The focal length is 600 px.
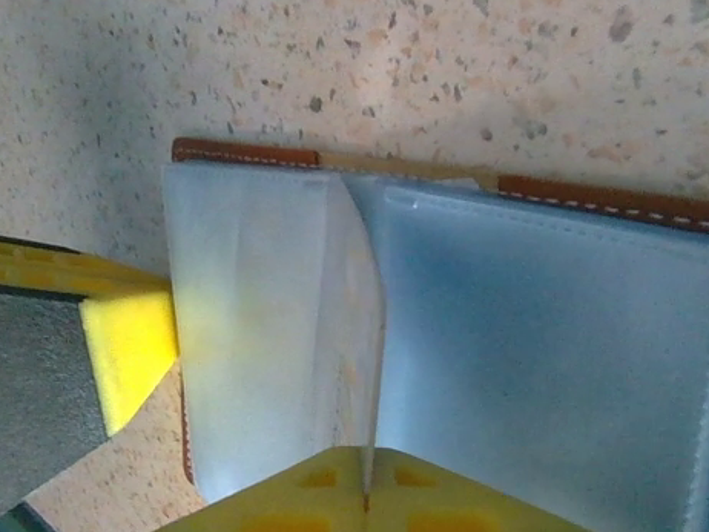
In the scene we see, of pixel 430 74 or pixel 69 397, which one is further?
pixel 69 397

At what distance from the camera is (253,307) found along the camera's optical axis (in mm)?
133

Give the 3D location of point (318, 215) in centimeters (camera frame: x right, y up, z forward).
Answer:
(-0.7, 1.0, 11.6)

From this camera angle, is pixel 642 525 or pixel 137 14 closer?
pixel 642 525

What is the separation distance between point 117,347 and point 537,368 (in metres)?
0.099

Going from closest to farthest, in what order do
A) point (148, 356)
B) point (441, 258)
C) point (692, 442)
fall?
1. point (692, 442)
2. point (441, 258)
3. point (148, 356)

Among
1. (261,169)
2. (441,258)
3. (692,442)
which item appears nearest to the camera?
(692,442)

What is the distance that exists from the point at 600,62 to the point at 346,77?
2.00 inches

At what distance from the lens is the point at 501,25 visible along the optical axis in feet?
0.311

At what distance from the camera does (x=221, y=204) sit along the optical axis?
133mm

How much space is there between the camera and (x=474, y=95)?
0.100m

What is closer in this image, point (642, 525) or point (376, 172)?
point (642, 525)

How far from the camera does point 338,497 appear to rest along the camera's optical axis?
0.243 ft

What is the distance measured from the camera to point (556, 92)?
3.57 inches

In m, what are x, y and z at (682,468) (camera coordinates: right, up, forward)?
(0.043, -0.026, 0.078)

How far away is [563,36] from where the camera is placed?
0.290 feet

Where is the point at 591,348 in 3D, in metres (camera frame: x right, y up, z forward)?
(0.033, -0.012, 0.083)

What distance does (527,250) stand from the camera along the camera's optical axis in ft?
0.290

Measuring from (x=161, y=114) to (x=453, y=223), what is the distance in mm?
106

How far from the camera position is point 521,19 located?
93 millimetres

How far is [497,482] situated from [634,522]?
0.022 m

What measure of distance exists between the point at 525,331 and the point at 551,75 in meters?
0.039
